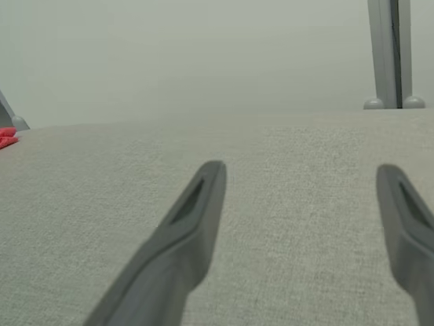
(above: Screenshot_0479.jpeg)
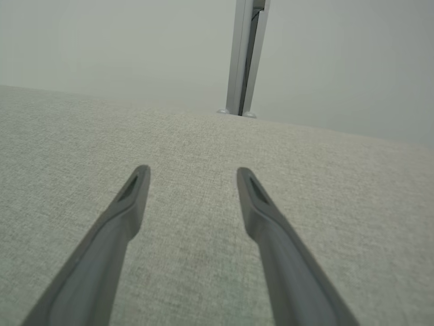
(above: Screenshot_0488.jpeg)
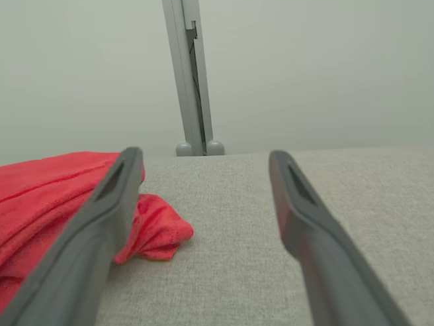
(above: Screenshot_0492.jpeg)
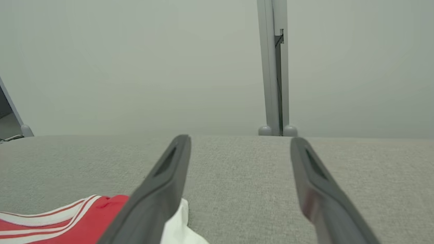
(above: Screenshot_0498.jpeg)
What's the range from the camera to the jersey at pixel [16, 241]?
25 cm
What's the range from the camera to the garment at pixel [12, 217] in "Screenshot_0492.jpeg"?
19 cm
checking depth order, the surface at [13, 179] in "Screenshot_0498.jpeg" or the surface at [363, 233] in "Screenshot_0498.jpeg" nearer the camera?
the surface at [363, 233] in "Screenshot_0498.jpeg"
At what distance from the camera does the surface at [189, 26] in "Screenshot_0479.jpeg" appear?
75 cm
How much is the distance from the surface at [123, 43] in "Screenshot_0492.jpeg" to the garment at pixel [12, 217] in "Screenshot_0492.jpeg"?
52 cm
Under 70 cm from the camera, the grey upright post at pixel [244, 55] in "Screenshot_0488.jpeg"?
yes
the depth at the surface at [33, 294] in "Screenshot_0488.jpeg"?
10 cm
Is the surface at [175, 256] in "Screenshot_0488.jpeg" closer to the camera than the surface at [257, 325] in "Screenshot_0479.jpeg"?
yes
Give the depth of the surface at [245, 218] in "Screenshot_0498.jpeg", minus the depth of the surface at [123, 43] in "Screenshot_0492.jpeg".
-37 cm
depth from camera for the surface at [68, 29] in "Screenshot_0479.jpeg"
90 cm
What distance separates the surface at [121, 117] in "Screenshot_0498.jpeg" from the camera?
88 cm
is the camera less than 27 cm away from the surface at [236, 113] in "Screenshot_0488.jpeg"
no
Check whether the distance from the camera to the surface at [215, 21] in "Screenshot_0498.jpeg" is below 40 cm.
no
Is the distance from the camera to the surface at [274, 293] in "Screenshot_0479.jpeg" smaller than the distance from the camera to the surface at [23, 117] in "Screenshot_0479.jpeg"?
yes
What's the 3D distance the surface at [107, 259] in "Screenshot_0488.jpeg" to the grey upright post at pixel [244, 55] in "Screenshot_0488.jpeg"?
54 cm
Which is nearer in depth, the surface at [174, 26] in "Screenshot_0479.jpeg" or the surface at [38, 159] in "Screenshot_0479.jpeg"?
the surface at [38, 159] in "Screenshot_0479.jpeg"
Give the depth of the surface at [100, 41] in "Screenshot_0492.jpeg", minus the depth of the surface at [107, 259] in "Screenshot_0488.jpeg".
57 cm
